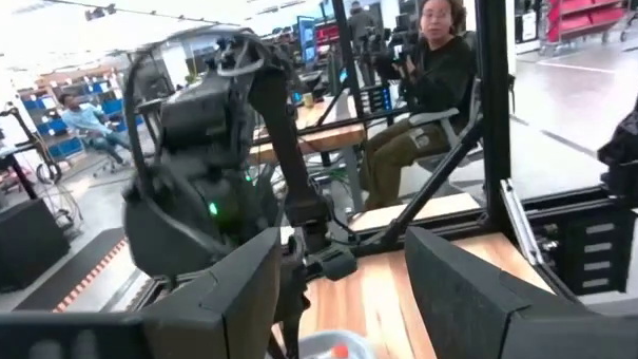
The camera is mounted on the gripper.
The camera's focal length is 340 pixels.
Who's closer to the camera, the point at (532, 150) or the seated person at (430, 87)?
Pretty sure it's the seated person at (430, 87).
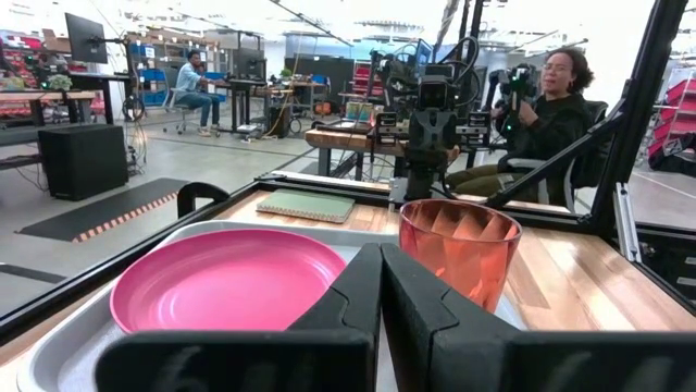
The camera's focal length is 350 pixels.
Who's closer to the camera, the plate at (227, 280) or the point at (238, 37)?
Pretty sure it's the plate at (227, 280).
